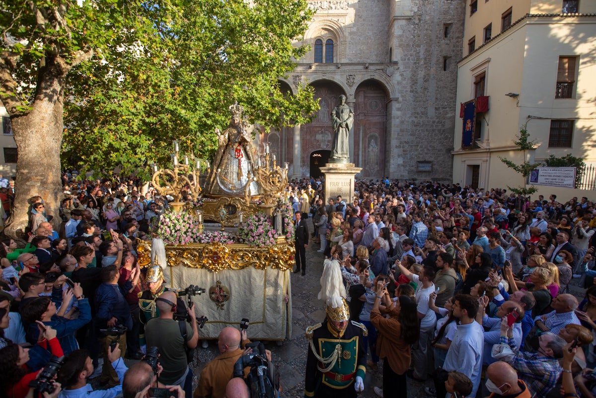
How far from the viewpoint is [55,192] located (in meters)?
8.94

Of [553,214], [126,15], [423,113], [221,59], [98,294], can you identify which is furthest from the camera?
[423,113]

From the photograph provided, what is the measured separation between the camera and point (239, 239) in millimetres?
5863

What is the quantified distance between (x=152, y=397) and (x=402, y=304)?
2.70 m

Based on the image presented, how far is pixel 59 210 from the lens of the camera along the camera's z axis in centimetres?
906

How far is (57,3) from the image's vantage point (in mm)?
7602

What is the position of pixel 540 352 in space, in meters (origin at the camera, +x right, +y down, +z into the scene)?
(2.49, 1.58, 3.30)

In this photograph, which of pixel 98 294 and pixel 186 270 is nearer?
pixel 98 294

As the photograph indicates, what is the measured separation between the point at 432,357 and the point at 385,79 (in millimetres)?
25788

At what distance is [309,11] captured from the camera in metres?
16.3

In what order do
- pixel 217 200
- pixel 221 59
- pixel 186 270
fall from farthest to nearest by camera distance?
pixel 221 59 → pixel 217 200 → pixel 186 270

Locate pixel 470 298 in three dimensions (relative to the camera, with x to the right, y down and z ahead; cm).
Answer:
(194, 112, 362)

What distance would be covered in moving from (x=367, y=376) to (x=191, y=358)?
273 centimetres

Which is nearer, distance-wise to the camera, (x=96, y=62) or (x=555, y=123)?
(x=96, y=62)

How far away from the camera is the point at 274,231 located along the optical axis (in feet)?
18.6

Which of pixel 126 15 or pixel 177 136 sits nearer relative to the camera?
pixel 126 15

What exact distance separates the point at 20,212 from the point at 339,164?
37.7 ft

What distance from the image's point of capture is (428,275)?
4.58 meters

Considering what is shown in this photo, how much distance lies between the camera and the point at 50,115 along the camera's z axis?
865cm

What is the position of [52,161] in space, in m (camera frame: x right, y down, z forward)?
(-6.75, -1.02, 8.83)

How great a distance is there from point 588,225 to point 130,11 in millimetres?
14569

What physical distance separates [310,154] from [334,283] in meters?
26.5

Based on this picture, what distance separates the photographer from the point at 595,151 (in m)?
17.5
